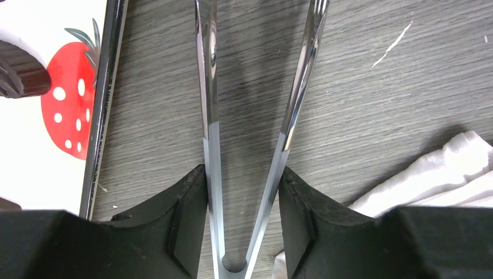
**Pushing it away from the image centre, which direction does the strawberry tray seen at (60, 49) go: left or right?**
Left

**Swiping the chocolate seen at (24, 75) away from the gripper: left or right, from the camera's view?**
Left

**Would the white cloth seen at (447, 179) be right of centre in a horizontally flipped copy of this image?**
No

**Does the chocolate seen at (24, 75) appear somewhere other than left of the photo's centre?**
No

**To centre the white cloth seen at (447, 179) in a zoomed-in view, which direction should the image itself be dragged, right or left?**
Left

